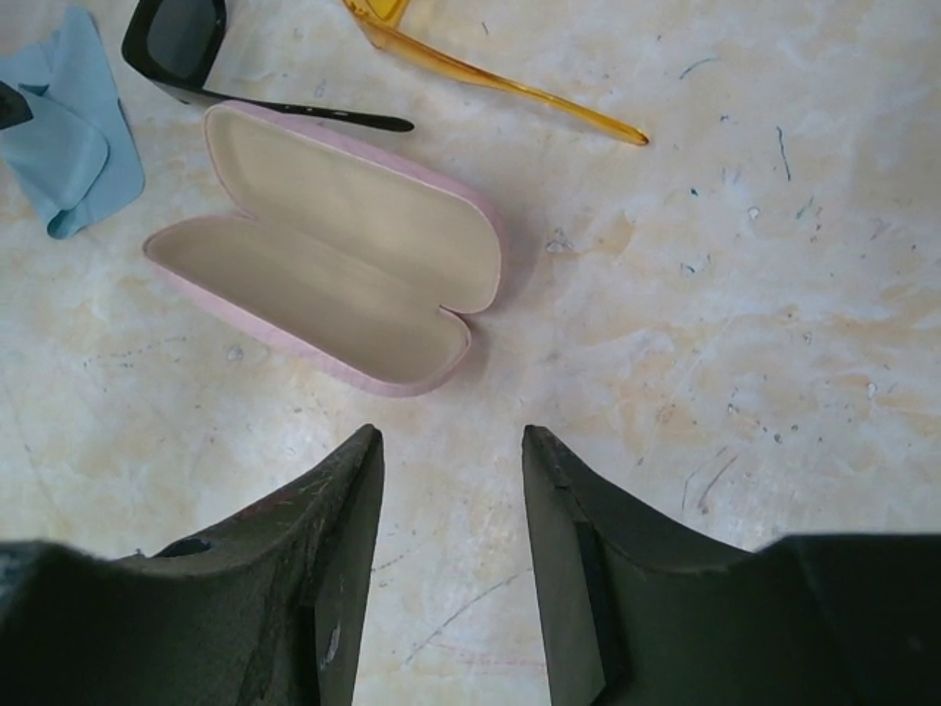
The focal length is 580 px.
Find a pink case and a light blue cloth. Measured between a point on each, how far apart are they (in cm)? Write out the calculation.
Pink case: at (358, 253), depth ~ 28.3 cm
Light blue cloth: at (74, 161), depth ~ 33.4 cm
Offset in the image plane ~ 18.9 cm
Depth offset = 33.4 - 28.3 = 5.1 cm
Distance = sqrt(offset in the image plane**2 + depth offset**2) = sqrt(18.9**2 + 5.1**2) = 19.6 cm
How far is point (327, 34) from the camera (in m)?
0.306
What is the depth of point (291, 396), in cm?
28.5
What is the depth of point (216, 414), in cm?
29.4
